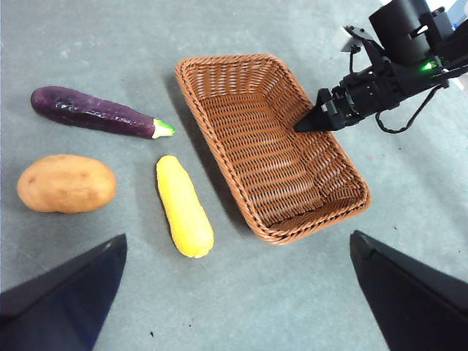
To fit around the purple eggplant, the fingers should spread 1.5 inches.
Along the camera's viewing axis, the wicker basket is 19.4 inches out.
A grasp on the potato requires a jaw opening of about 2.4 inches.
Judging by eye, the purple eggplant is 15.8 inches from the camera.
In this image, the depth of the potato is roughly 13.0 inches.
The straight-line distance between the wicker basket at x=295, y=183 and the potato at x=61, y=183 is 12.0 inches.
